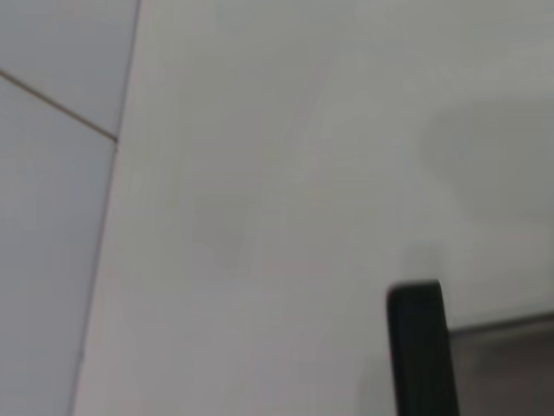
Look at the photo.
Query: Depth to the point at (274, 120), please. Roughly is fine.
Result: 0.37 m
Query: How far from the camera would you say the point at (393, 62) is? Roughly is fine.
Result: 0.34 m
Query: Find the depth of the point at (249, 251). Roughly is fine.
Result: 0.35 m
